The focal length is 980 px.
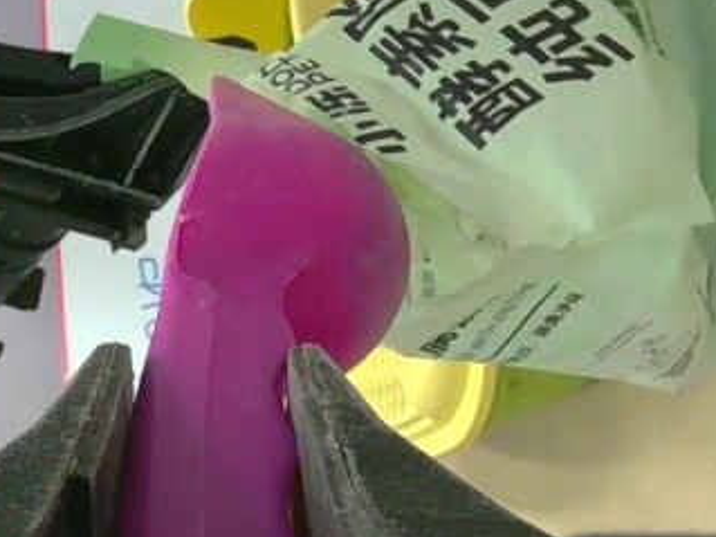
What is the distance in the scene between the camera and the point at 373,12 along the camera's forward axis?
10.78 inches

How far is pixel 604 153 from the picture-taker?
0.819 feet

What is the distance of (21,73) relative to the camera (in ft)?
1.293

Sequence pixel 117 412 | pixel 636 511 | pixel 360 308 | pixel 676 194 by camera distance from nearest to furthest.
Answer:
pixel 117 412 < pixel 360 308 < pixel 676 194 < pixel 636 511

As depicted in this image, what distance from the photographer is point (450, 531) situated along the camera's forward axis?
0.257ft

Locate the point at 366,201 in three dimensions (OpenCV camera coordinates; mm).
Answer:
(1, -13, 188)

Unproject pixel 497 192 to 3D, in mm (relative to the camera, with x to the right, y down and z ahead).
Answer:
(34, -19, 252)

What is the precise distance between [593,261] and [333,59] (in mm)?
89

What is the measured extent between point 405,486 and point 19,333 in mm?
929

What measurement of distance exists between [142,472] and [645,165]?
177 millimetres

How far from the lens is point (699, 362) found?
0.350 meters

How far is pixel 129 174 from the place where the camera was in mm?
415

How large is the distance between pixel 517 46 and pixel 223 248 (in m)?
0.130

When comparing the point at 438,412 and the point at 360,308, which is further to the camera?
the point at 438,412

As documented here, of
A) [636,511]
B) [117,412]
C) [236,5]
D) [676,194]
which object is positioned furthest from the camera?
[236,5]

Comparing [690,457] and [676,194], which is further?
[690,457]

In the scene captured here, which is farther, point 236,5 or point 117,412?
point 236,5

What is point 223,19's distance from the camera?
2.179ft

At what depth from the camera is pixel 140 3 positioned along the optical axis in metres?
0.827

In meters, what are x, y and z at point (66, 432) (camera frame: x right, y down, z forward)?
(-0.031, 0.017, 0.100)

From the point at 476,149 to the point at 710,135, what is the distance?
91mm

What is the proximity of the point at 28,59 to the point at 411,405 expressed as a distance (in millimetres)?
249

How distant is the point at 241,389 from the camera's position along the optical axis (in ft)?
0.416
